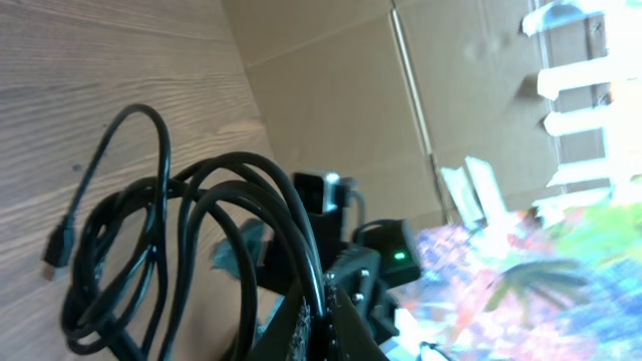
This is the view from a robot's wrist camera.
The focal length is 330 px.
Question: Please compare point (x=29, y=279) and point (x=335, y=18) and say which is nearer to the camera.
Answer: point (x=29, y=279)

Question: How far is point (x=409, y=176) from me, looking through this camera? (in millimetres)
Answer: 922 mm

Question: Checking: how far is point (x=104, y=181) from my camera right now? (in millimetres)
Answer: 435 mm

Question: What is the distance between the camera and point (x=543, y=193)? (in millimetres)
Answer: 868 mm

